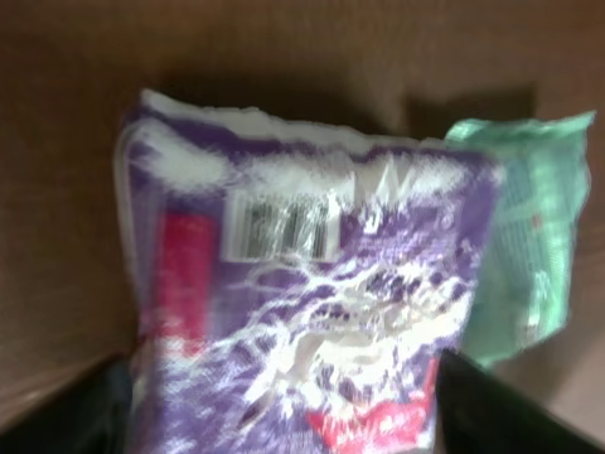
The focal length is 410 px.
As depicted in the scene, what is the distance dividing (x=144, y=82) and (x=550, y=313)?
0.667ft

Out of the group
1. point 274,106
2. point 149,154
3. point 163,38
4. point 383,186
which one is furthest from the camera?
point 274,106

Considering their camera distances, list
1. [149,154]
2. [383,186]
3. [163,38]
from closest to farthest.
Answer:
[149,154]
[383,186]
[163,38]

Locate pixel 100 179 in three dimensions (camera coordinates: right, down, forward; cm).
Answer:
(-7.5, -1.8, 14.8)

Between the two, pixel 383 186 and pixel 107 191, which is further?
pixel 107 191

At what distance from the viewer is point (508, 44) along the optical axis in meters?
0.207

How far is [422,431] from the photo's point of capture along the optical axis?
0.165 meters

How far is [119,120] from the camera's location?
0.146 meters

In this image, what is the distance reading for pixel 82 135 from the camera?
142 mm

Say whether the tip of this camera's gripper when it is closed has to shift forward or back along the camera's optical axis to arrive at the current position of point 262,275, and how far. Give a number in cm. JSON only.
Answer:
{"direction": "forward", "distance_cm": 1.8}

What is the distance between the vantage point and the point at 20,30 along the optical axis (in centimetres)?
12.8

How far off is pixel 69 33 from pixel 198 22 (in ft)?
0.144

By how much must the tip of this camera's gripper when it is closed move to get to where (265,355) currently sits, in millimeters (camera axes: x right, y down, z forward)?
(-6, 4, 25)

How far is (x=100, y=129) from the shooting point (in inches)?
5.67

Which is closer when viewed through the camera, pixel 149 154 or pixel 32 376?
pixel 149 154

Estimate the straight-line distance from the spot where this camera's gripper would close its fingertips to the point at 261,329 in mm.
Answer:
24

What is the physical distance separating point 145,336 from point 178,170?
0.046 m

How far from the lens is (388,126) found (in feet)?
0.629

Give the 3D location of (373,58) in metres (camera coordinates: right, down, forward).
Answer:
(0.031, -0.074, 0.180)

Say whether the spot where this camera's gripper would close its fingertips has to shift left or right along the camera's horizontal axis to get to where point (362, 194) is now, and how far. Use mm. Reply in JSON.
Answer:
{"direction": "right", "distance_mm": 22}

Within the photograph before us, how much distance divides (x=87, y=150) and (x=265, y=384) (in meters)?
0.102

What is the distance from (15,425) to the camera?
0.060m

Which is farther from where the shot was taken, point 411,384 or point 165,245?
point 411,384

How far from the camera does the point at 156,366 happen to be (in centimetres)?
10.9

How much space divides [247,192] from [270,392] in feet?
0.207

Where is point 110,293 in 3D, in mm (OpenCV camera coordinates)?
(-77, 26, 160)

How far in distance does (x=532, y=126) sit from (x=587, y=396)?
0.821ft
